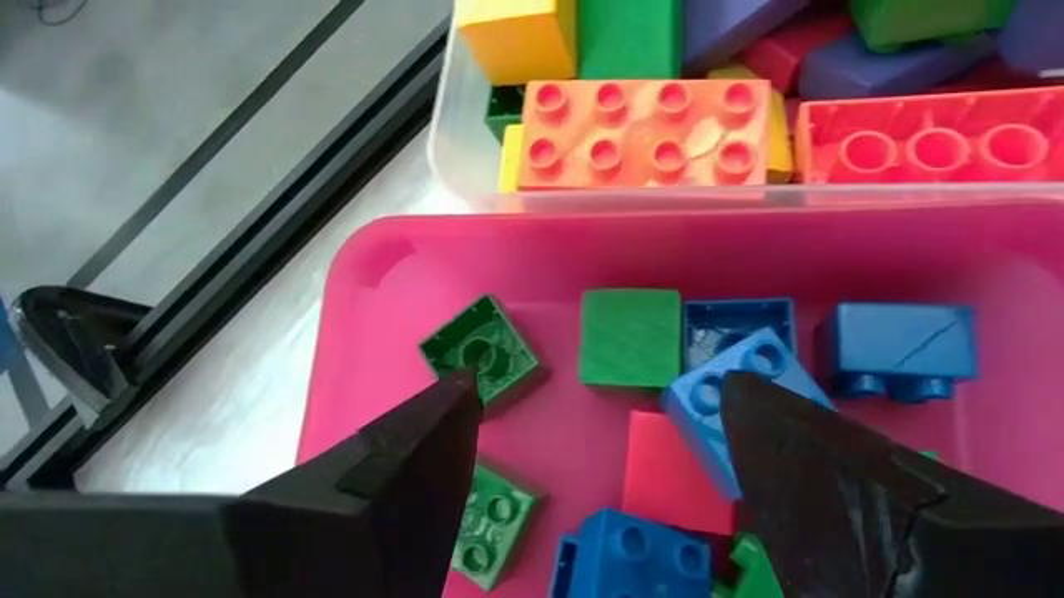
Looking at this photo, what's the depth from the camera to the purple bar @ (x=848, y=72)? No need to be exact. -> 15 cm
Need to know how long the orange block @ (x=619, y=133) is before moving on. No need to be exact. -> 6 cm
